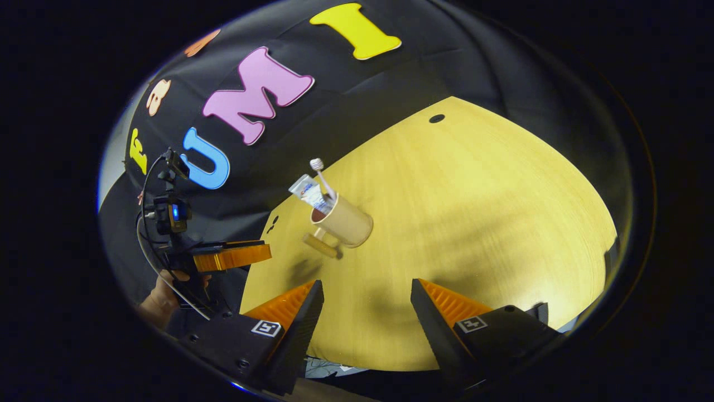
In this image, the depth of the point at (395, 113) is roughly 22.5 inches.
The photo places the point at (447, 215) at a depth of 10.1 inches.
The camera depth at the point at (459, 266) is 7.7 inches.
